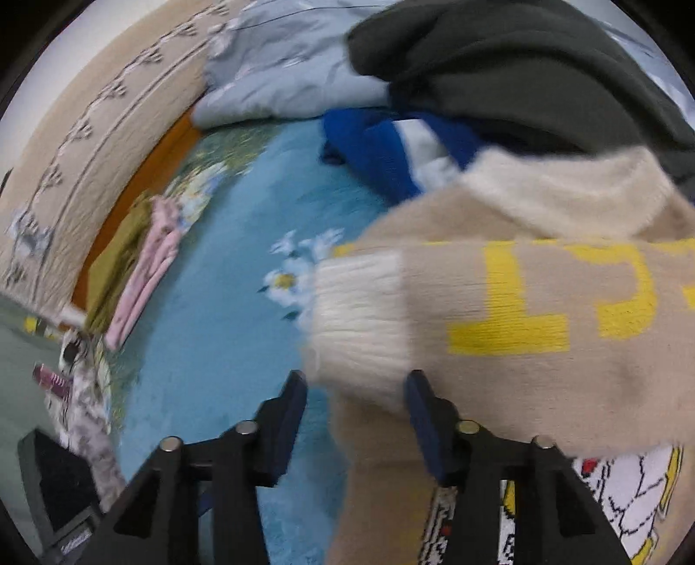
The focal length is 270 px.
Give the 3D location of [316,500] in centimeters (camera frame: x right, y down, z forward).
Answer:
(-2.6, 14.7, 15.8)

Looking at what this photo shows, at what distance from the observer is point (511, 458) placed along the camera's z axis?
0.201ft

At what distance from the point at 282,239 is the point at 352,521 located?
0.288 meters

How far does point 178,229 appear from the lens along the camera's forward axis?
16.67 inches

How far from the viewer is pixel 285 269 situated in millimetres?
274

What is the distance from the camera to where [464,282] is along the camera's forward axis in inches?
4.69

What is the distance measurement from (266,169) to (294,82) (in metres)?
0.176

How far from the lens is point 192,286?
0.331 meters

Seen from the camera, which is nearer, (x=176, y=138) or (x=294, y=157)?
(x=294, y=157)

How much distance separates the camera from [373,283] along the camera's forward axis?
135 mm

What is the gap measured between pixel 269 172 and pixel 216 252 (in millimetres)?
154

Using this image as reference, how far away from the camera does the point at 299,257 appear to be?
0.901 ft

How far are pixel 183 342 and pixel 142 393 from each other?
15.2cm

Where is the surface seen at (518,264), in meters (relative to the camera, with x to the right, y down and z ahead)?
(0.083, -0.019, 0.114)

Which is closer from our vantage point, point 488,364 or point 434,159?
point 488,364

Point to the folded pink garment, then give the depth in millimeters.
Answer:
[146, 278], 401 millimeters

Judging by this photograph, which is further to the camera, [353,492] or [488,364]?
[353,492]

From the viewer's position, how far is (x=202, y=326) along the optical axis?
27.8 centimetres
